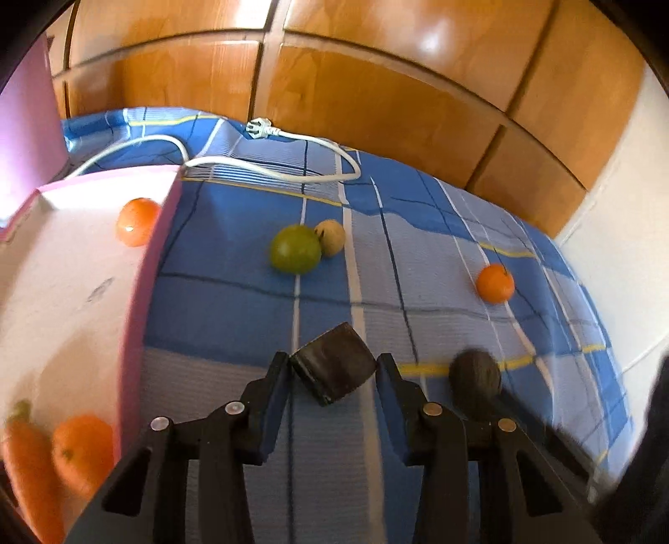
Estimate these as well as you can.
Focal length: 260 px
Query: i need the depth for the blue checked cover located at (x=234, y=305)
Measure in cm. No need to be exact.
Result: ~14 centimetres
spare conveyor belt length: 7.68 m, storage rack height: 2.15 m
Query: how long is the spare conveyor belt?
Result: 7.68 m
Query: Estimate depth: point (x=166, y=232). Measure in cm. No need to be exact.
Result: ~16 centimetres
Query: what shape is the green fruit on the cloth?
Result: Round, like a ball
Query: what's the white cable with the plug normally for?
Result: Connecting something to mains power
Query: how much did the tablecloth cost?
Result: Can't tell from a photo
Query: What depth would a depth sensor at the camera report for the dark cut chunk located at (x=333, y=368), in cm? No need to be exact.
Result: ~11 centimetres
